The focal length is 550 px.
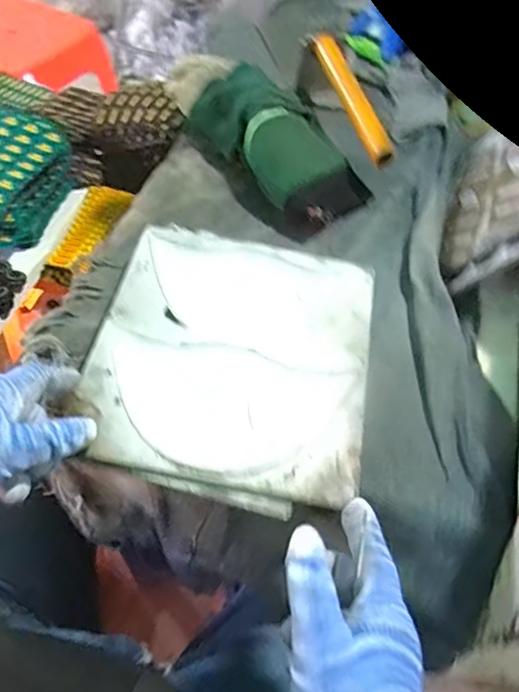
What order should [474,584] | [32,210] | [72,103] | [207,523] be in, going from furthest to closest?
[72,103] → [32,210] → [207,523] → [474,584]

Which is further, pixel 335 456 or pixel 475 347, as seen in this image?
pixel 475 347

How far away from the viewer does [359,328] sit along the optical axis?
44.9 centimetres

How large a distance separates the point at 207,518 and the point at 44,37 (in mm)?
1281

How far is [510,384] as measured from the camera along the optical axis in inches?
18.39

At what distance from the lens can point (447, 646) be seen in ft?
1.330

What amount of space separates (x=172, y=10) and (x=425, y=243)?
1.726 metres

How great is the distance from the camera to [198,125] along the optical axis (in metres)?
0.614

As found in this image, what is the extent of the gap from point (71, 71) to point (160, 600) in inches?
45.80

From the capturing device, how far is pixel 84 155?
87.6 cm

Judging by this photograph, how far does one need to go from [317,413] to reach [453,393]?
12.8 centimetres

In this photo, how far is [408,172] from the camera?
0.608 metres

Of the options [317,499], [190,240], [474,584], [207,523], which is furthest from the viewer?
[190,240]

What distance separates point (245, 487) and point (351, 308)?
0.179m

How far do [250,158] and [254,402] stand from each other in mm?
285

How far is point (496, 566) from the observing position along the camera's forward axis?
1.320ft

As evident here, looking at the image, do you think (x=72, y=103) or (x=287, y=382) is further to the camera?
(x=72, y=103)

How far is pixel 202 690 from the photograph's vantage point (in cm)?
42.8

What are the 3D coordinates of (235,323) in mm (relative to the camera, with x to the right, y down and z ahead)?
(-19, -18, 447)

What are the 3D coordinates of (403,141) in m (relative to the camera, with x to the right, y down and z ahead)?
(0.173, -0.245, 0.660)

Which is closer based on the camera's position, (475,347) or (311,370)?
(311,370)

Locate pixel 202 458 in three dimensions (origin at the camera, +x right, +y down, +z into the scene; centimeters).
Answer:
(-3.8, 7.6, 37.1)

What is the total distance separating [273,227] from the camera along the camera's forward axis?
1.839ft
